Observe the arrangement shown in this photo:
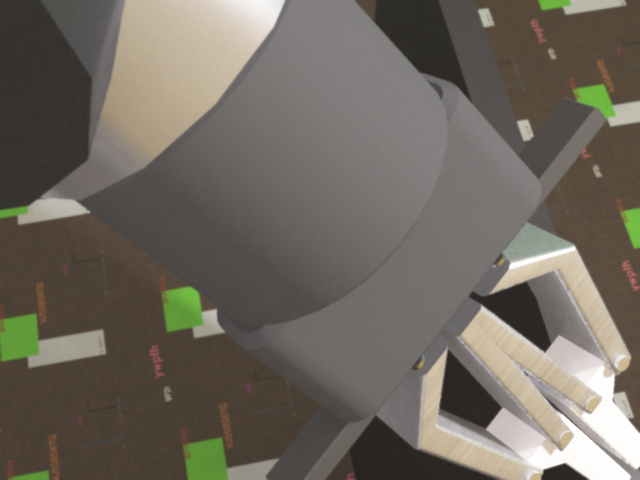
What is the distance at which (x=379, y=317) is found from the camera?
0.840 feet

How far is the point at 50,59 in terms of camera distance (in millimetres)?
151

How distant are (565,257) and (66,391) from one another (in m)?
1.436

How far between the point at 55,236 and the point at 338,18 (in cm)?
160.7

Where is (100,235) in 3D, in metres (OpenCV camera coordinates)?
(-0.368, -0.008, 1.757)

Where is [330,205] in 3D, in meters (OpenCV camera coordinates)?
(0.002, -0.007, 0.213)

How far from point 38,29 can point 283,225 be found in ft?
0.259

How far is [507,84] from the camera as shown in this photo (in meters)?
1.912

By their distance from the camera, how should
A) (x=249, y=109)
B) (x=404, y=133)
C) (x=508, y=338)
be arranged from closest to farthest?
(x=249, y=109) → (x=404, y=133) → (x=508, y=338)

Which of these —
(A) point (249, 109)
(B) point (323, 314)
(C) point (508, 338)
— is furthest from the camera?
(C) point (508, 338)

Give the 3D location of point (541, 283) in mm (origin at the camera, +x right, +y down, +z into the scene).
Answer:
(64, 13, 303)

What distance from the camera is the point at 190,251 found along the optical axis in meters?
0.218

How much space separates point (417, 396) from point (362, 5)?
1.789 meters

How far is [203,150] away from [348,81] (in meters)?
0.034

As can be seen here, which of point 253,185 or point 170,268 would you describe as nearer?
point 253,185

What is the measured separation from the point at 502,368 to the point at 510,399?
0.015 m

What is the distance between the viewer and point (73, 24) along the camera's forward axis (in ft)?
0.485

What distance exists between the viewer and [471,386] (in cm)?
67.8

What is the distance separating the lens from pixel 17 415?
1606 millimetres

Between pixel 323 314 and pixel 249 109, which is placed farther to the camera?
pixel 323 314

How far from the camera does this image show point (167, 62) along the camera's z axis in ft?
0.600

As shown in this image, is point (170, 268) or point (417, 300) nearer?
point (170, 268)

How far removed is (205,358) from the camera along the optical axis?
1.653 metres
